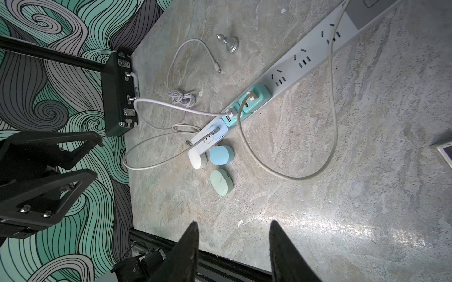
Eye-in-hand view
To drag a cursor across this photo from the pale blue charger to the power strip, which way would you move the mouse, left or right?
right

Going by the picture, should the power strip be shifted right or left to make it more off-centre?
right

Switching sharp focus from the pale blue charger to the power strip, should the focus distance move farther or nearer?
nearer

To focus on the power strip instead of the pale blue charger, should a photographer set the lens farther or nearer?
nearer

